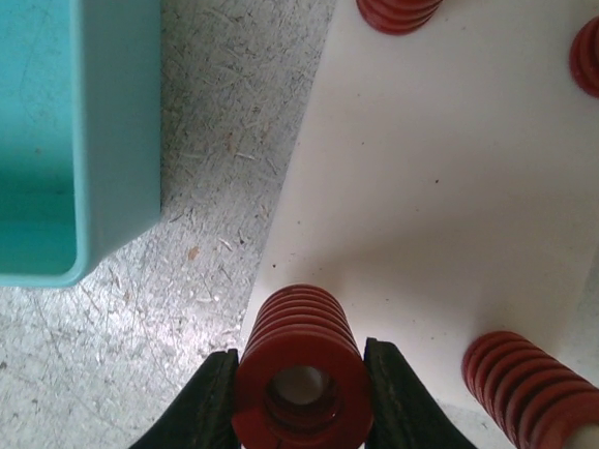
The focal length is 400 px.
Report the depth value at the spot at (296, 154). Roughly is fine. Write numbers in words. One hundred sixty-one millimetres
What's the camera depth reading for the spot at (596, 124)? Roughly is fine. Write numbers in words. One hundred sixty-two millimetres
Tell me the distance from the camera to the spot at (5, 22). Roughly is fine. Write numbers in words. One hundred fifty-four millimetres
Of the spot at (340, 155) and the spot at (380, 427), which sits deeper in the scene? The spot at (340, 155)
